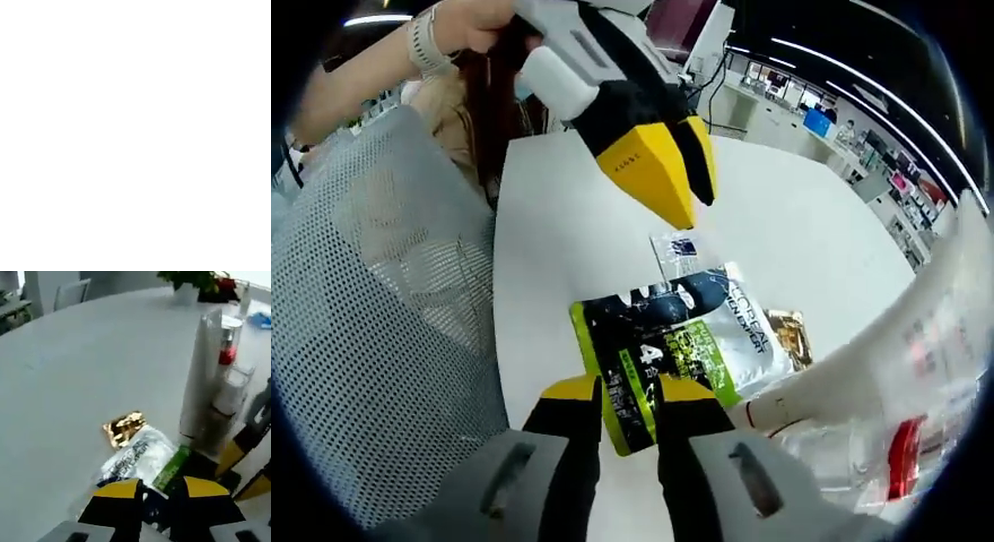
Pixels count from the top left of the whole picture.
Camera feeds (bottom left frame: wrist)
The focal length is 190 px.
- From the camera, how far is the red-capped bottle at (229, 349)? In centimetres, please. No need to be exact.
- 20 cm
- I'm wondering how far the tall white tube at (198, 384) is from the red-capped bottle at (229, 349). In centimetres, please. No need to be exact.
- 7 cm
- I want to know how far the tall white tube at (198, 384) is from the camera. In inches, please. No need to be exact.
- 7 in
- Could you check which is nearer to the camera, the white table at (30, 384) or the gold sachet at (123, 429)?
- the gold sachet
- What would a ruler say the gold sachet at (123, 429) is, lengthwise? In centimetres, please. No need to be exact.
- 6 cm
